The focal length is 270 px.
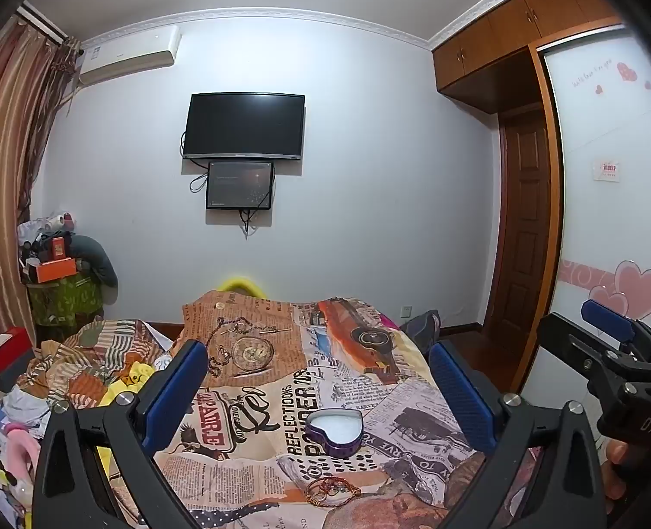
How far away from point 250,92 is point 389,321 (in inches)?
59.53

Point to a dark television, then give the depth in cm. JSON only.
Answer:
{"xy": [244, 123], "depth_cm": 137.4}

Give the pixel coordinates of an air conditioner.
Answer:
(126, 52)

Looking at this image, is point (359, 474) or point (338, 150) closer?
point (359, 474)

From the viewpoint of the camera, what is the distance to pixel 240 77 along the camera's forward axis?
1363mm

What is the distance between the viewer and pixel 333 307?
1.067 meters

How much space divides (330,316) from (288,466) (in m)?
0.739

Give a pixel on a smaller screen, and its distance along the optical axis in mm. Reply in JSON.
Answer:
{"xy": [240, 184], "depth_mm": 1442}

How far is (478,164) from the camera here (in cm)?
188.0

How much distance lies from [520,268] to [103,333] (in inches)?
106.50

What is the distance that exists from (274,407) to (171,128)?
1.692 m

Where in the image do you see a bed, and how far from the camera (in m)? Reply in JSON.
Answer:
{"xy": [275, 421], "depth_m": 0.412}

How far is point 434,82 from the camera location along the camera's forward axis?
1659 millimetres

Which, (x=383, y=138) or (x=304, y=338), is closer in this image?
(x=304, y=338)

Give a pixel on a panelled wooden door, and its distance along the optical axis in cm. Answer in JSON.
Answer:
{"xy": [520, 231], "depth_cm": 170.0}

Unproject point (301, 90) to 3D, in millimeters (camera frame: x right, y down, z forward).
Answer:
(-147, -1145, 1475)

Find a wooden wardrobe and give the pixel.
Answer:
[489, 40]

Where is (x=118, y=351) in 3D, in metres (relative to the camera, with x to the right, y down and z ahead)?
(-0.834, 0.351, 0.787)

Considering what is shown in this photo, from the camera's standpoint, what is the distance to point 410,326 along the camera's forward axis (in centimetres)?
172.8

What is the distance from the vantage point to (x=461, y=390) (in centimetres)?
8.1

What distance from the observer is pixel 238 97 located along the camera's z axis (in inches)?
52.37

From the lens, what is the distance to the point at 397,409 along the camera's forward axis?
461 millimetres

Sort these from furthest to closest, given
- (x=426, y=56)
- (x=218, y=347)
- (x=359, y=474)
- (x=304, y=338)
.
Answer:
1. (x=426, y=56)
2. (x=304, y=338)
3. (x=218, y=347)
4. (x=359, y=474)
